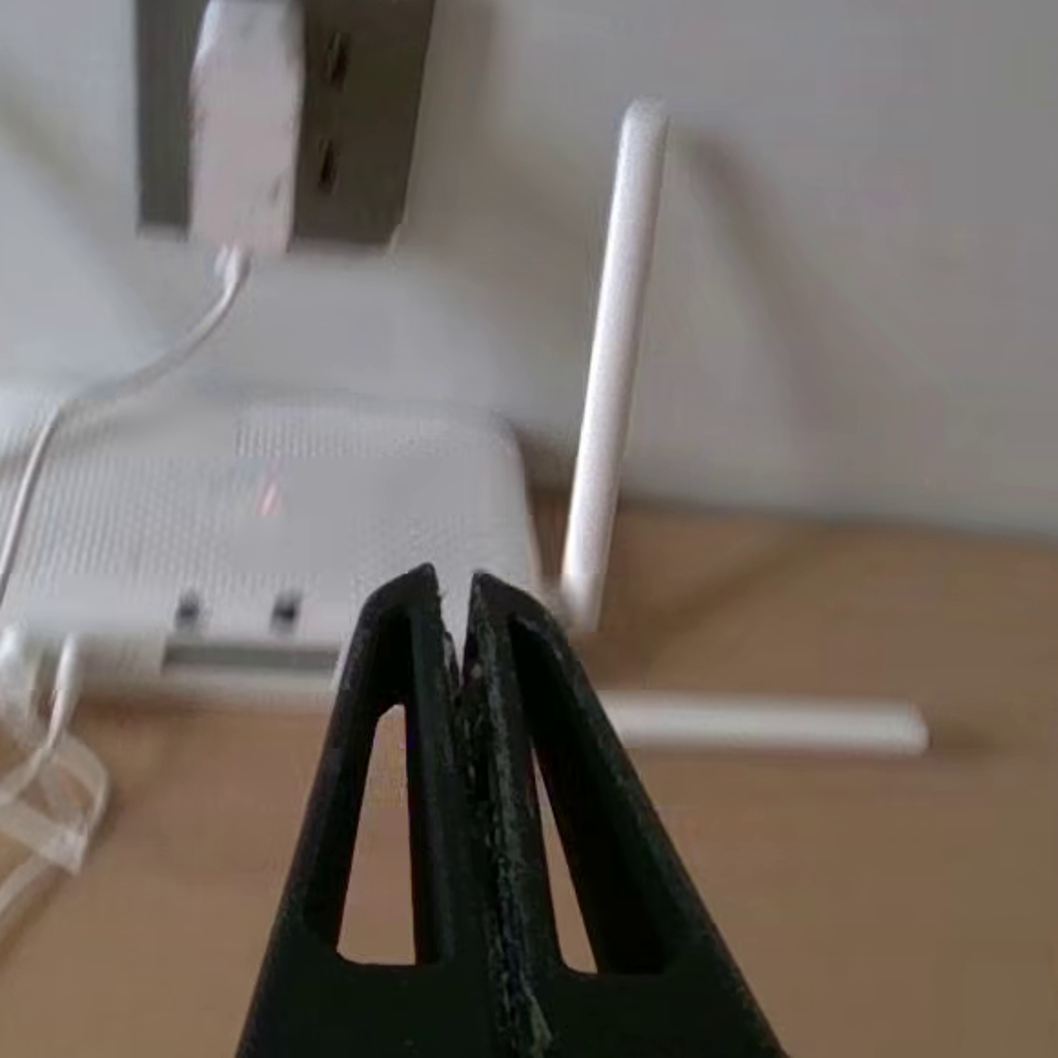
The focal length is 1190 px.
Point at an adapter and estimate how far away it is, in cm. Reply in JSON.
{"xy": [246, 113], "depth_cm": 35.2}
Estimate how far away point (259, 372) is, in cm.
46.1
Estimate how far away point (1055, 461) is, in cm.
48.8
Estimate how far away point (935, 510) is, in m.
0.507
